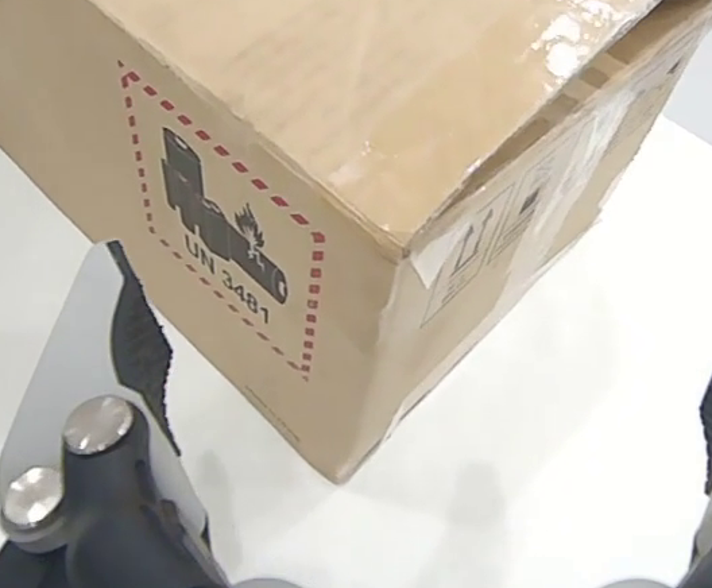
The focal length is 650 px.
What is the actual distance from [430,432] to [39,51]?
22.6 cm

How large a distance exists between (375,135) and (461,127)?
0.023m

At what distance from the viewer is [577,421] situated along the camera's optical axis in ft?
1.066

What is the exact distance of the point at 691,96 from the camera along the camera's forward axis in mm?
1586

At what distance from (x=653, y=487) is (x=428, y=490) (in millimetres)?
108

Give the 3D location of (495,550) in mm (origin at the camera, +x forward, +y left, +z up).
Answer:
(292, -58, -111)

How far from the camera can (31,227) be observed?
1.168 ft

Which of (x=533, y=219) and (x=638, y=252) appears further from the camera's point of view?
(x=638, y=252)

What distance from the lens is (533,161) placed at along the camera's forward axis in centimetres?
19.6

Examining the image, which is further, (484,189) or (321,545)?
(321,545)

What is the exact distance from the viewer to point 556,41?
177 millimetres

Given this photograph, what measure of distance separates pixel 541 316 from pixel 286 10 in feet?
0.746

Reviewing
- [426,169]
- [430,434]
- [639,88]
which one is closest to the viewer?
[426,169]

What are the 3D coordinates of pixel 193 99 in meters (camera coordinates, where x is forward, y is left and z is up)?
(0.189, 0.047, 0.052)

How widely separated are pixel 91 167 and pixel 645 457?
0.928ft

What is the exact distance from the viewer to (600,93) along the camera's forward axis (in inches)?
8.27

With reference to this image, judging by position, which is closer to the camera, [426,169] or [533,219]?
[426,169]

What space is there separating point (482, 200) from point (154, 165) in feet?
0.395

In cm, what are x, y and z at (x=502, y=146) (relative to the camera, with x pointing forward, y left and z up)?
(18.5, -4.0, 3.9)

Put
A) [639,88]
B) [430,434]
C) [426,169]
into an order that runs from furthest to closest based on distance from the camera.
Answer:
1. [430,434]
2. [639,88]
3. [426,169]

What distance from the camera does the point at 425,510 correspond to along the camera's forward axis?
0.299m

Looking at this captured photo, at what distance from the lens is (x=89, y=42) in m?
0.216

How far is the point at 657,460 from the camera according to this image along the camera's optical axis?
31.7 centimetres
